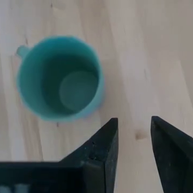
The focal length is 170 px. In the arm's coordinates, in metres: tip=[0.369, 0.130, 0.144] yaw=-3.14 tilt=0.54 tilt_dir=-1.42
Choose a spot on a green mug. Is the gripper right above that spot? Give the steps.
Green mug: pixel (60, 79)
Going straight down, the gripper lands at: (133, 127)
Error right in the image ≈ -0.108 m
Error up in the image ≈ 0.069 m
Image right, in the arm's axes = (cos(yaw), sin(yaw)) = (cos(-3.14), sin(-3.14)) = (-1.000, -0.002)
Image up, in the arm's axes = (-sin(yaw), cos(yaw)) = (0.002, -1.000)
Move = error right × image right + error up × image up = -0.108 × (-1.000, -0.002) + 0.069 × (0.002, -1.000) = (0.108, -0.069) m
Target = tip + move = (0.369, 0.130) + (0.108, -0.069) = (0.477, 0.061) m
Length of the move = √(0.108² + (-0.069)²) = 0.128 m
Lined up (within 0.02 m)? 0.128 ≥ 0.02, so no
